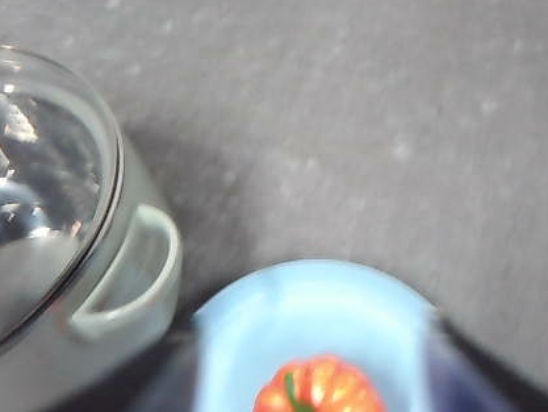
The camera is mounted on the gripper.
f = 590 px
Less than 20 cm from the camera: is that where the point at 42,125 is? nope
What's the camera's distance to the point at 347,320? about 39.9 cm
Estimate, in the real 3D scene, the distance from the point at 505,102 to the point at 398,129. about 9.5 cm
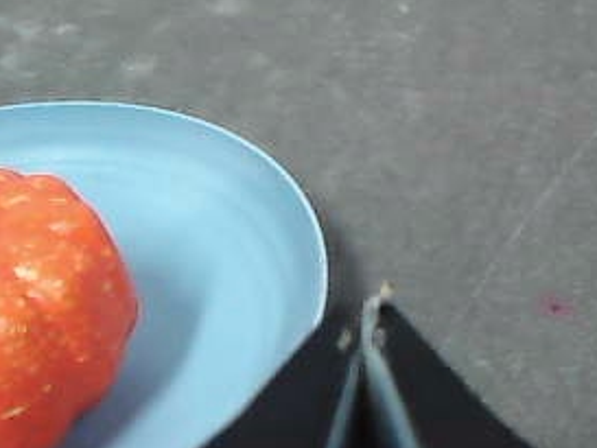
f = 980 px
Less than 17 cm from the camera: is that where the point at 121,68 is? nope
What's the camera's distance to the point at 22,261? about 24.5 cm
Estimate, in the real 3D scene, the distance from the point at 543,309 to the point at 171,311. about 11.3 cm
